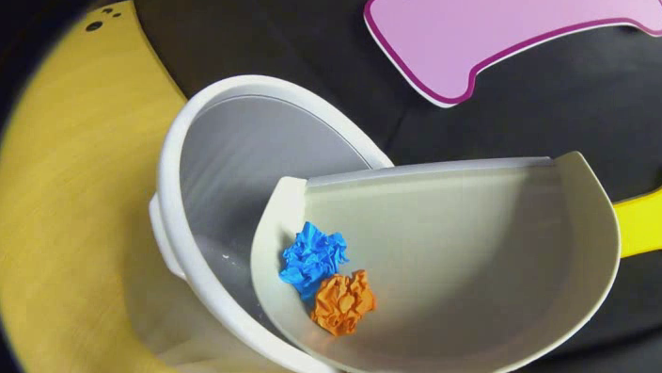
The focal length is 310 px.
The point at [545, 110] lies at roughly 8 in from the camera.
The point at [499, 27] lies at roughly 8 in from the camera.
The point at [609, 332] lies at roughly 12 in from the camera.
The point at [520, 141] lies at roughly 9 in from the camera.
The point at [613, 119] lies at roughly 7 in from the camera.
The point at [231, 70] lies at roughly 14 in from the camera.
